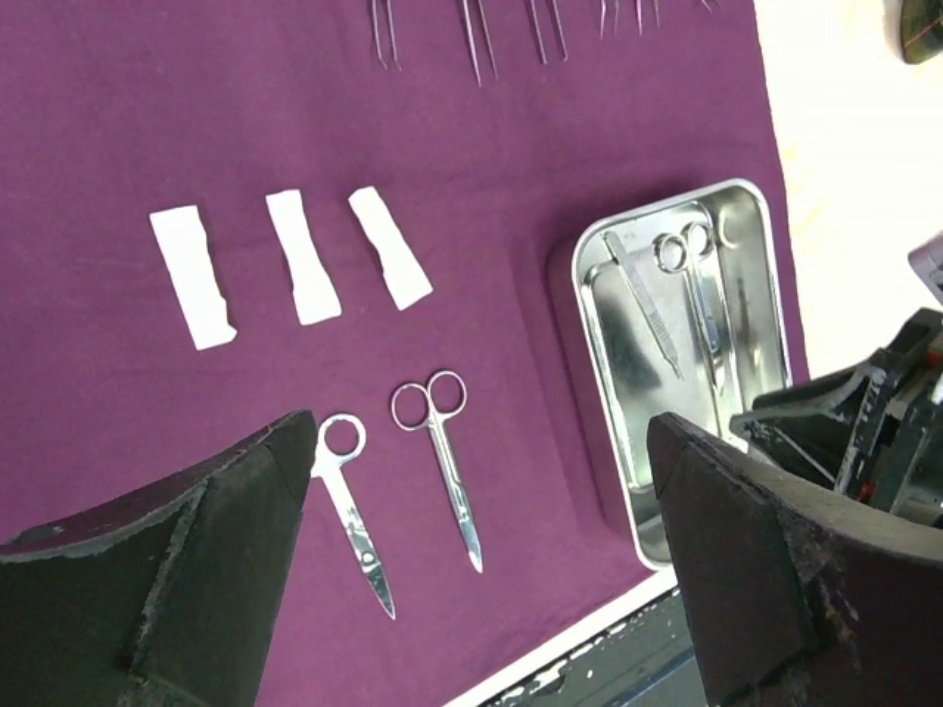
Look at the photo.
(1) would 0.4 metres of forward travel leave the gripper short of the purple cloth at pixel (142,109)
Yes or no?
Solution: No.
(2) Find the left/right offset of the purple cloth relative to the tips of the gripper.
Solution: Left by 0.165 metres.
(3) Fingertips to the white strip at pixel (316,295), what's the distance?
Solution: 0.196 metres.
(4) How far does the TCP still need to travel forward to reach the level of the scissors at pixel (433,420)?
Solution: 0.115 metres.
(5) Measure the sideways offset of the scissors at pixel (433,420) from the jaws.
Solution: Left by 0.030 metres.
